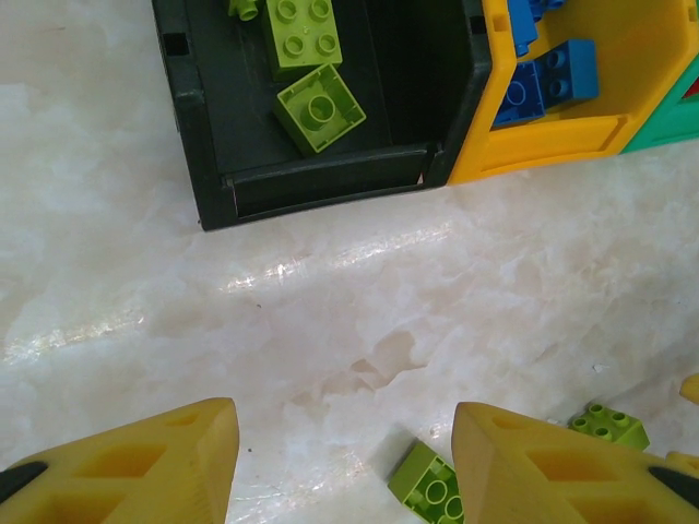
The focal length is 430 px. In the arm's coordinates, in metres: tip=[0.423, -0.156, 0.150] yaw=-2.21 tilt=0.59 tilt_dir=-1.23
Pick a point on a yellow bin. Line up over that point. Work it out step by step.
Yellow bin: pixel (647, 38)
Spot straight below the gripper: (254, 338)
Offset right in the image ~ 0.185 m
Offset up in the image ~ 0.154 m
Image right, in the arm's axes = (cos(yaw), sin(yaw)) = (cos(-2.21), sin(-2.21)) = (-0.597, -0.803)
Image up, in the arm's axes = (-sin(yaw), cos(yaw)) = (0.803, -0.597)
Move = offset right * image right + offset up * image up = 0.185 * (-0.597, -0.803) + 0.154 * (0.803, -0.597) = (0.013, -0.240) m
Target = tip + move = (0.423, -0.156) + (0.013, -0.240) = (0.436, -0.396) m
Length of the move = sqrt(0.013**2 + (-0.240)**2) = 0.240 m
Lined up before the move (within 0.02 m)? 0.240 >= 0.02, so no
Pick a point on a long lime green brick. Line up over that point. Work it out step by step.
Long lime green brick: pixel (607, 425)
Spot straight below the gripper: (254, 338)
Offset right in the image ~ 0.220 m
Offset up in the image ~ -0.061 m
Image right, in the arm's axes = (cos(yaw), sin(yaw)) = (cos(-2.21), sin(-2.21)) = (-0.597, -0.803)
Image up, in the arm's axes = (-sin(yaw), cos(yaw)) = (0.803, -0.597)
Move = offset right * image right + offset up * image up = 0.220 * (-0.597, -0.803) + (-0.061) * (0.803, -0.597) = (-0.180, -0.140) m
Target = tip + move = (0.423, -0.156) + (-0.180, -0.140) = (0.243, -0.296) m
Length of the move = sqrt((-0.180)**2 + (-0.140)**2) = 0.228 m
Lined up before the move (within 0.02 m)? 0.228 >= 0.02, so no
